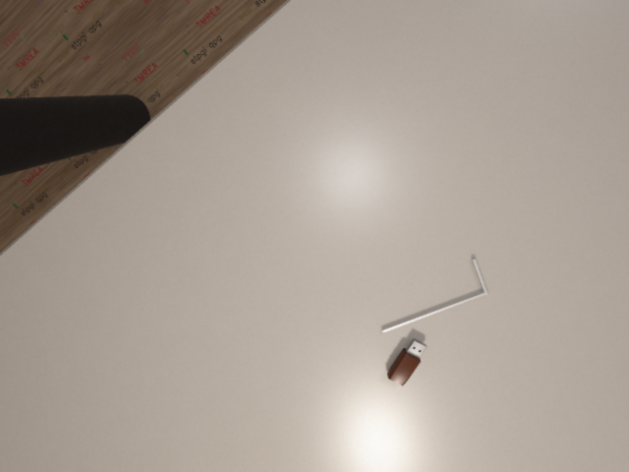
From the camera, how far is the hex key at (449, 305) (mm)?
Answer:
About 388 mm.
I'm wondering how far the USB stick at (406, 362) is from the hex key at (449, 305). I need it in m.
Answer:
About 0.056 m.
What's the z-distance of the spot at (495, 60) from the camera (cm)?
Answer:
About 34.0 cm.
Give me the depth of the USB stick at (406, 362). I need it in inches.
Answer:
About 15.5 in.
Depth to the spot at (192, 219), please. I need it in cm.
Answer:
About 37.7 cm.
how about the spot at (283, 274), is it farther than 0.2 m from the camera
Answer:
Yes.
